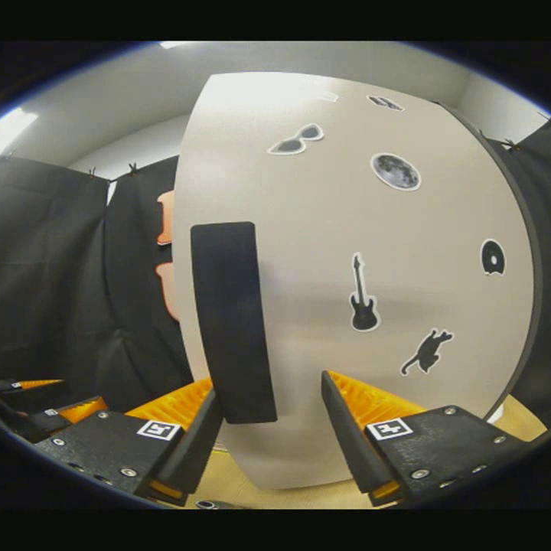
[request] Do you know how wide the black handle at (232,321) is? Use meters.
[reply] About 0.032 m, judging by the image.
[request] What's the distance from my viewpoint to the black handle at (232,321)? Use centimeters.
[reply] About 11.6 cm.
